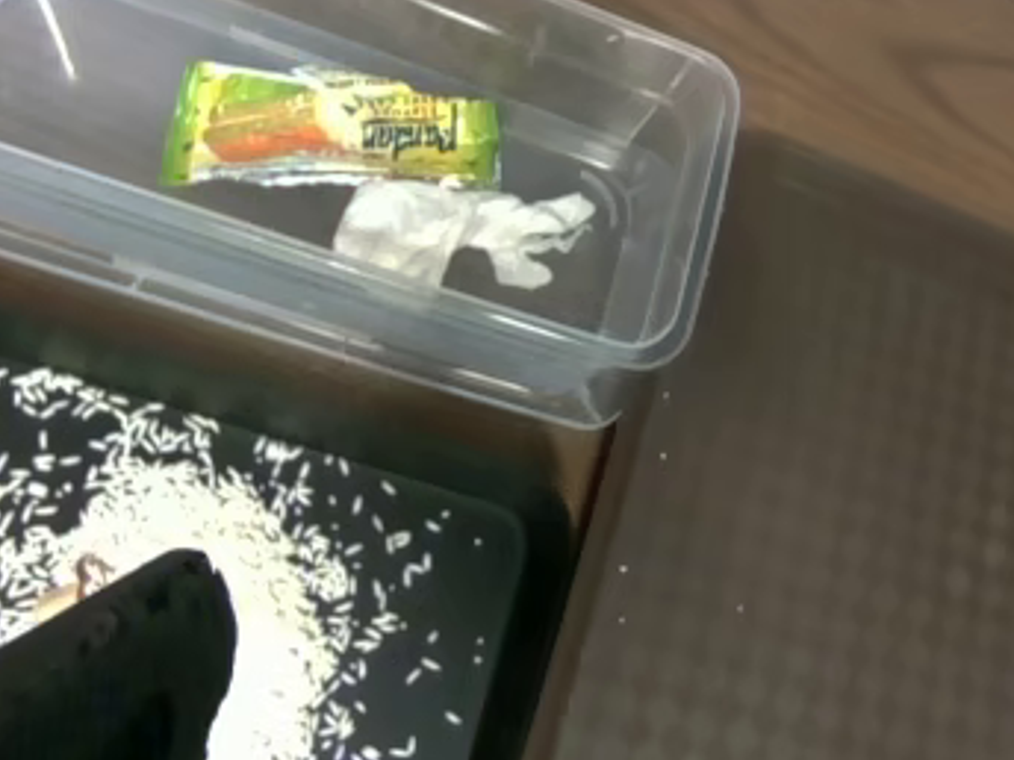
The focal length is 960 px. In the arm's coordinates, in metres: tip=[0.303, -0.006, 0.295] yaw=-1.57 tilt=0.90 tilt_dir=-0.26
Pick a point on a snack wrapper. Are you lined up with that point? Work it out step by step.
Snack wrapper: at (316, 125)
Spot straight below the gripper: (379, 640)
Error right in the picture ≈ -0.051 m
Error up in the picture ≈ 0.204 m
Picture right, in the arm's axes = (cos(yaw), sin(yaw)) = (cos(-1.57), sin(-1.57)) = (0.001, -1.000)
Picture up, in the arm's axes = (-sin(yaw), cos(yaw)) = (1.000, 0.001)
Move = error right · picture right + error up · picture up = -0.051 · (0.001, -1.000) + 0.204 · (1.000, 0.001) = (0.204, 0.051) m
Goal = tip + move = (0.303, -0.006) + (0.204, 0.051) = (0.507, 0.045) m
Distance to move = √(0.204² + 0.051²) = 0.210 m
Lined up (within 0.02 m)? 0.210 ≥ 0.02, so no
